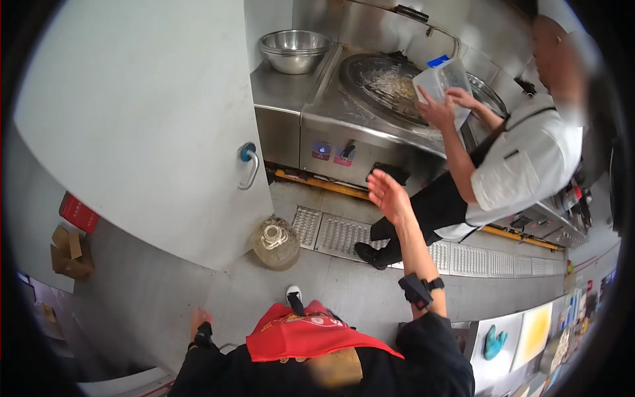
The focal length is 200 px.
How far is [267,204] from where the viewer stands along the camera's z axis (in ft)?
3.38

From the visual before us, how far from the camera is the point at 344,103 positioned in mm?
1055

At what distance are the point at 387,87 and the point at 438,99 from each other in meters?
0.67

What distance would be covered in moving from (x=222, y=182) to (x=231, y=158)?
4.37 inches

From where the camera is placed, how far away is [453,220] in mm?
726

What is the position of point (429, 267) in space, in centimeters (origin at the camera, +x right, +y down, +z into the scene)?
(22.8, 16.3, 34.2)

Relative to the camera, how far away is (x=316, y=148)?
111.5cm

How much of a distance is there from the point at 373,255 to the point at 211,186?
119.5 centimetres

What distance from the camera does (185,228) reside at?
63.8 centimetres

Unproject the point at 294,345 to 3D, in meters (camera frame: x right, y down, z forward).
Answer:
(-0.030, 0.216, 0.214)

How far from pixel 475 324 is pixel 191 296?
1.83m

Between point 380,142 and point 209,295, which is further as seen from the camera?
point 209,295

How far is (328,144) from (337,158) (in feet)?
0.37

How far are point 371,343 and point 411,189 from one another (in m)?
1.03

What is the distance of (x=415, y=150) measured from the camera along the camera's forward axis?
943 millimetres

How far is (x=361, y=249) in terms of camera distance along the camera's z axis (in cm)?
142.9

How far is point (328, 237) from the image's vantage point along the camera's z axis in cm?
146.9

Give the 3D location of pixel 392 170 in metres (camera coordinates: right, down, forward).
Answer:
(0.433, -0.092, 1.097)

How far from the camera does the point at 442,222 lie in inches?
30.10
